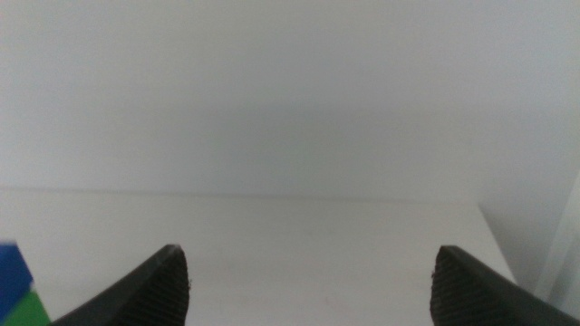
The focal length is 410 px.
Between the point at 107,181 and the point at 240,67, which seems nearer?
the point at 240,67

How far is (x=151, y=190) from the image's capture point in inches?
28.22

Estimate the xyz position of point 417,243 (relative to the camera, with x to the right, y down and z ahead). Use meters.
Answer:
(0.186, 0.109, 0.571)

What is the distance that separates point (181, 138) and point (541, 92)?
1.730ft

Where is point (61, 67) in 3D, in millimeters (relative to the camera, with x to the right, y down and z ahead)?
(-338, -148, 625)

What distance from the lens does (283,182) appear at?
676 millimetres

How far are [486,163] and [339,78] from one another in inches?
10.12

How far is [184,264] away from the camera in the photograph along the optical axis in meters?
0.116

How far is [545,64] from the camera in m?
0.544

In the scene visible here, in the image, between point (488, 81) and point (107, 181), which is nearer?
point (488, 81)

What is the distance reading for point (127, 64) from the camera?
0.612m

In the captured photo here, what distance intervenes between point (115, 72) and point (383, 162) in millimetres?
431

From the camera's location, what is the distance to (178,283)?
0.109 metres

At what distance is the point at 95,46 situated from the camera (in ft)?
1.981

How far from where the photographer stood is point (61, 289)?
515 mm

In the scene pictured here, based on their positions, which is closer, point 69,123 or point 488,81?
point 488,81

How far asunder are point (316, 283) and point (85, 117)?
45.0 cm
